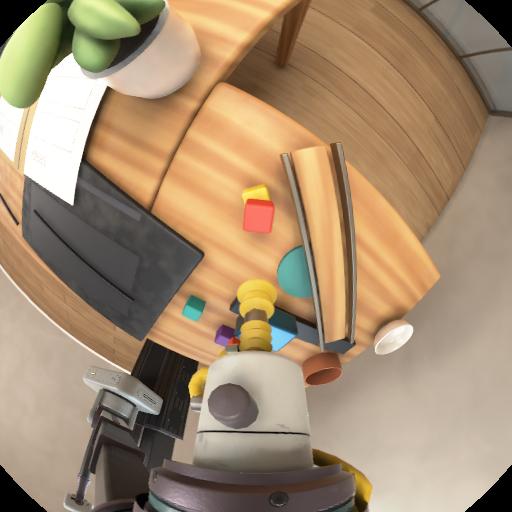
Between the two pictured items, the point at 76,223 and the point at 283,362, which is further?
the point at 76,223

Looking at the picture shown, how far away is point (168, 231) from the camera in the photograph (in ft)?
0.971

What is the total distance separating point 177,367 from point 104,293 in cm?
65.8

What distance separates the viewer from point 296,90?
72.8cm

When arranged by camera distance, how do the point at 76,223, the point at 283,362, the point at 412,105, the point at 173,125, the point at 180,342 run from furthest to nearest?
1. the point at 412,105
2. the point at 180,342
3. the point at 76,223
4. the point at 173,125
5. the point at 283,362

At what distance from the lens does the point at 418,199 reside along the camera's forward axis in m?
0.960

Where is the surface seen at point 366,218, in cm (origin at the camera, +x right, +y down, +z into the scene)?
(18.6, -6.3, 29.5)

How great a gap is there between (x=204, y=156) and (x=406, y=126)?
1.241 m

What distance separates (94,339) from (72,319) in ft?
1.260

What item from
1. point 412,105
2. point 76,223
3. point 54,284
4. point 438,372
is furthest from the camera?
point 54,284

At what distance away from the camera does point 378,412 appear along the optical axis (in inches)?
29.99

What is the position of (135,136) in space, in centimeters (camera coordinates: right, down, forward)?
(-18.9, -18.7, 23.2)

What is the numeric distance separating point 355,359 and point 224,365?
59.16 inches

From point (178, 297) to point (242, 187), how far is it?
252 mm

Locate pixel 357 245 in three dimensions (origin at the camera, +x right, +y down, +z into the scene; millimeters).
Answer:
(179, -19, 320)

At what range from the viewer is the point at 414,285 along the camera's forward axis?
14.39 inches

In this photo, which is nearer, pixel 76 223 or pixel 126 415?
pixel 76 223

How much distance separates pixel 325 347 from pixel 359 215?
1.055 ft

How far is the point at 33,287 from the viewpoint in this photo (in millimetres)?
1443

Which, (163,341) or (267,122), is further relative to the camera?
(163,341)

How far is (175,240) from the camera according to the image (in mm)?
302

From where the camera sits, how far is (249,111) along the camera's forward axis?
224 mm

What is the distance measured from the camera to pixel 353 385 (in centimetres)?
105.0
